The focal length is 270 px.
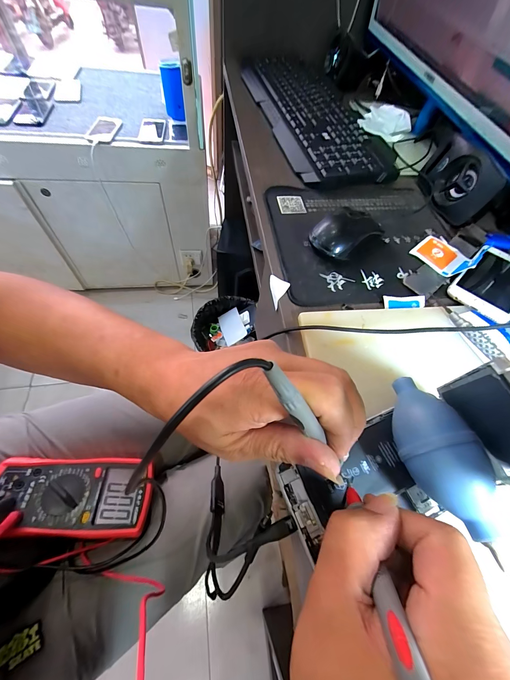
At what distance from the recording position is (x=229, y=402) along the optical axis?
0.144 m

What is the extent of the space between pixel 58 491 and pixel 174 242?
0.896 m

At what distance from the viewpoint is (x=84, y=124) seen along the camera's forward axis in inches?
28.85

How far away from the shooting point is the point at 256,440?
0.504 ft

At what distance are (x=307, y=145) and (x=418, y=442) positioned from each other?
0.450 m

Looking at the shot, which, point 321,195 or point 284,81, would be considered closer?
point 321,195

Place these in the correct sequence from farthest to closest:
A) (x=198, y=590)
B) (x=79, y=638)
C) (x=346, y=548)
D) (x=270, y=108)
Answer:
(x=198, y=590), (x=270, y=108), (x=79, y=638), (x=346, y=548)

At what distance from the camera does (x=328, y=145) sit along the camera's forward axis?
1.424ft

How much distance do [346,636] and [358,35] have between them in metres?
0.962

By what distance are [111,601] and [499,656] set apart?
1.259 ft

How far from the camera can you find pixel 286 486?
0.631ft

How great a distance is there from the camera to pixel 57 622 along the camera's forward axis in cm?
28.7

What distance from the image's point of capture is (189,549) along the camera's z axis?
1.105 ft

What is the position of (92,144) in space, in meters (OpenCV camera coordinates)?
(-0.430, -0.520, 0.704)

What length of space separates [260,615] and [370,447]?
2.720 feet

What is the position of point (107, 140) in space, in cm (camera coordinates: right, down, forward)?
(-39.7, -53.7, 71.2)

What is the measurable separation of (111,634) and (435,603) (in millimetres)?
379

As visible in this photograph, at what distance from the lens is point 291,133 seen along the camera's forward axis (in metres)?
0.439

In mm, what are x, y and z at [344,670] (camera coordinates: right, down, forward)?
(35, 129, 103)

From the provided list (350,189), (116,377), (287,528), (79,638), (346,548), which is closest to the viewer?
(346,548)

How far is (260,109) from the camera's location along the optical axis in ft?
1.688

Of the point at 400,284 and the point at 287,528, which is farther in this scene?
the point at 400,284

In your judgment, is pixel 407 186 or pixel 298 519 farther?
pixel 407 186
